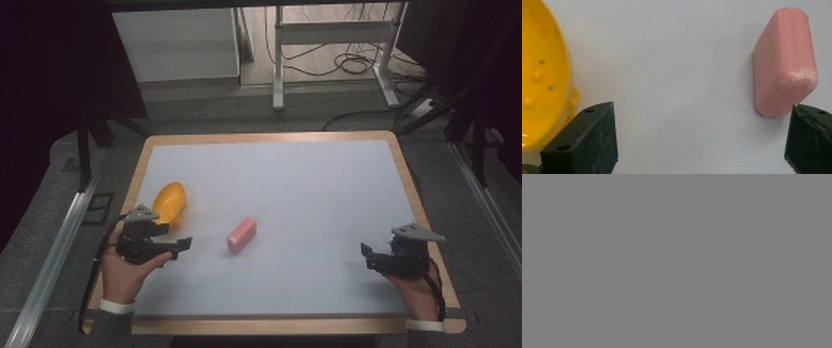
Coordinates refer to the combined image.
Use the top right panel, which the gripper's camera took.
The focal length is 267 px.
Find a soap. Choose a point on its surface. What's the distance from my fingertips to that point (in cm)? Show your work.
Where the fingertips would meet: at (697, 115), depth ≈ 10.8 cm
Soap: at (783, 60), depth ≈ 18.7 cm
Forward = object depth - fingertip depth = 18.7 - 10.8 = 7.9 cm
Right of the fingertips ≈ 6.5 cm
Down from the fingertips ≈ -4.3 cm
Straight-line distance = sqrt(forward^2 + right^2 + down^2) = sqrt(7.9^2 + 6.5^2 + (-4.3)^2) = 11.1 cm
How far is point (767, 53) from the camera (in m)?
0.212
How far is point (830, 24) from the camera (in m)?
0.291
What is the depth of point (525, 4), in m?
0.180
